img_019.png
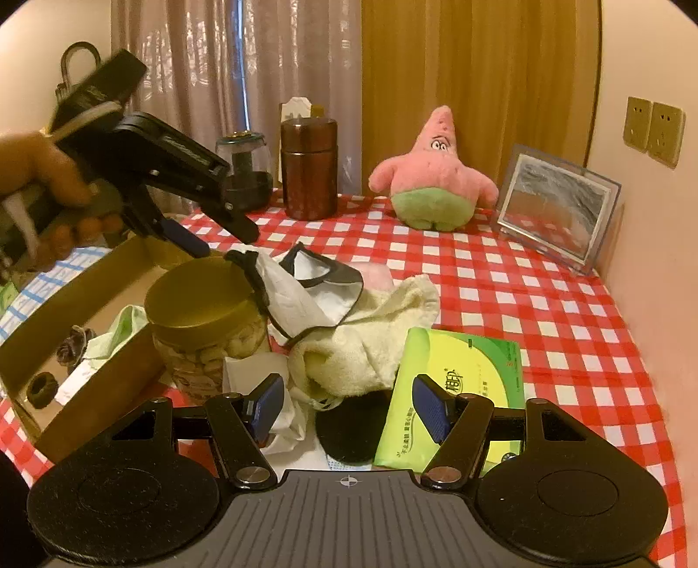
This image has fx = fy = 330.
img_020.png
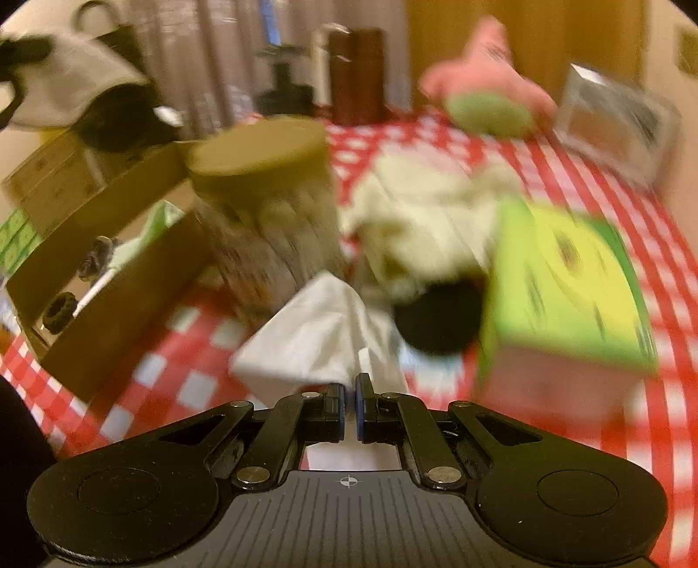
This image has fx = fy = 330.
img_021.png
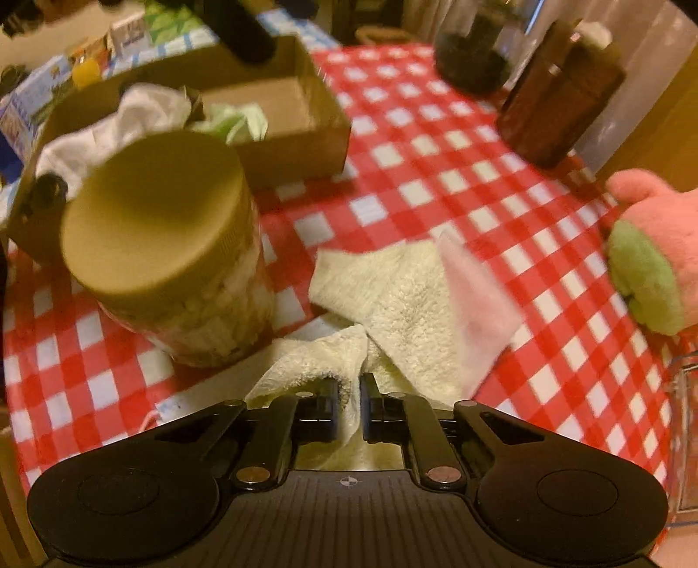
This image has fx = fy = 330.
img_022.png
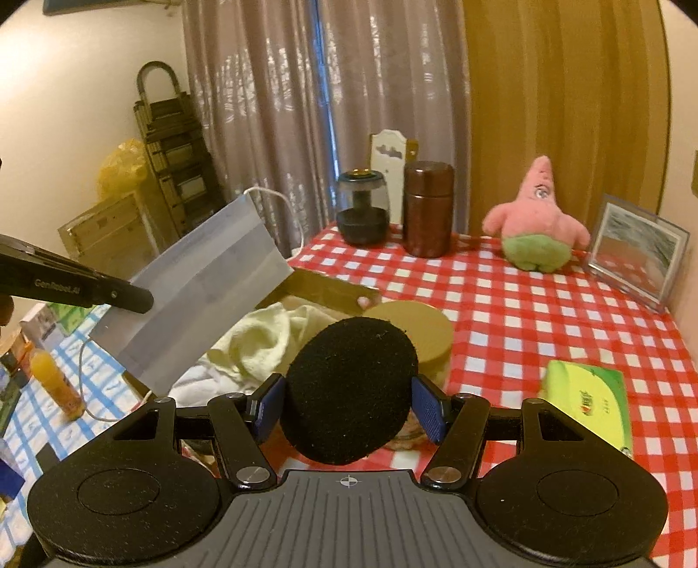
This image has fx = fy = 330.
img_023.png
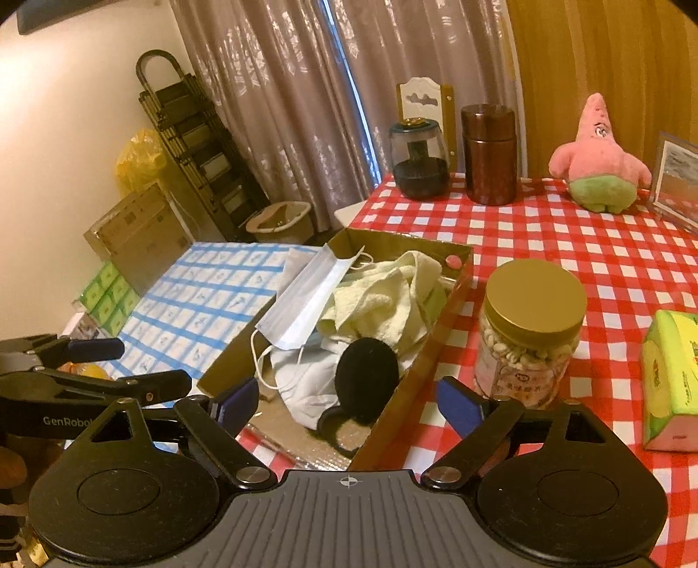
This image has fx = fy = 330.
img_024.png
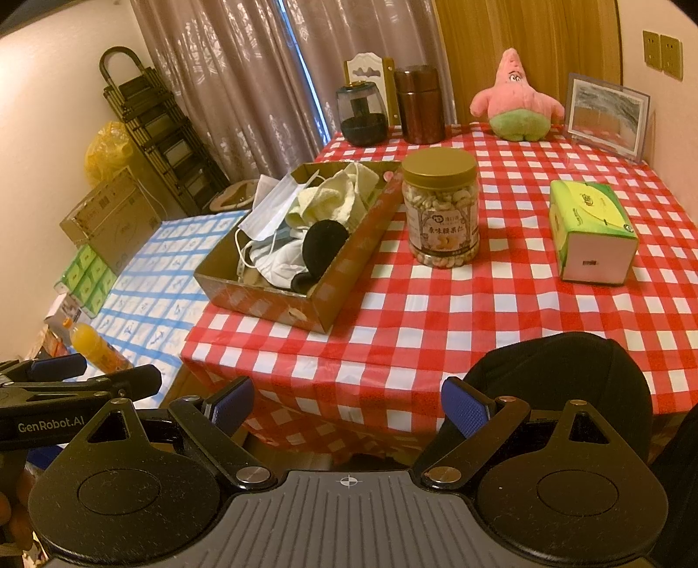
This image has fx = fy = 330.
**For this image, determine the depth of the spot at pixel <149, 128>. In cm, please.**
167.0

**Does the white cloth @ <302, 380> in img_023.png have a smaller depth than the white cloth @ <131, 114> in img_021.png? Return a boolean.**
False

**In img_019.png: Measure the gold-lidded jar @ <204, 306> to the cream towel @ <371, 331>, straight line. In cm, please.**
16.1

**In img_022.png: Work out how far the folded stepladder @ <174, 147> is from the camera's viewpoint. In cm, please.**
182.1

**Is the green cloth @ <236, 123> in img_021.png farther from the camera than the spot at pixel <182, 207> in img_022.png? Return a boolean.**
False

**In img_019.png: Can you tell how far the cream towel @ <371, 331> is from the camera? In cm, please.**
31.4

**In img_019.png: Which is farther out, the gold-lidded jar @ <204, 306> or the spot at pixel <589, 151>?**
spot at pixel <589, 151>

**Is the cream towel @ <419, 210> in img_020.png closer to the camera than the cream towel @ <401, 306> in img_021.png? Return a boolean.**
False

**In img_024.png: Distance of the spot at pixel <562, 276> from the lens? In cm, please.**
34.0

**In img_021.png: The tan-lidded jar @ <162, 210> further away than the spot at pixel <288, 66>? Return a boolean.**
False

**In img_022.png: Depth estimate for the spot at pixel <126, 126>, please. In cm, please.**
149.5

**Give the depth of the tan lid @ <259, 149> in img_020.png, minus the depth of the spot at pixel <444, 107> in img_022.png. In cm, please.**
-112.2

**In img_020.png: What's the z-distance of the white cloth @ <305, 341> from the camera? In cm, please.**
14.7

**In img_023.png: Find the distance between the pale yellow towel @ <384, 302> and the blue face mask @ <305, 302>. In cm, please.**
11.2

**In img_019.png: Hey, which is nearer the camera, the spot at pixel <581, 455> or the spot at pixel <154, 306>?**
spot at pixel <581, 455>

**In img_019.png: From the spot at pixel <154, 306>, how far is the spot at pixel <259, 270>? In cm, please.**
8.9

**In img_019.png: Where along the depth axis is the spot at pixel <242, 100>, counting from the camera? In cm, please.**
140.3

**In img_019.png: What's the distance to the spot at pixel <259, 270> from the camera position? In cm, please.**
25.3

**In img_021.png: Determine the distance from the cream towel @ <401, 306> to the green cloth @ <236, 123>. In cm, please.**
21.7

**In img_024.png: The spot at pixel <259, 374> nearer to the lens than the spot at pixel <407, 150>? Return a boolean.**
True

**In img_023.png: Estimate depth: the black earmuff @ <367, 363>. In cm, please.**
33.4

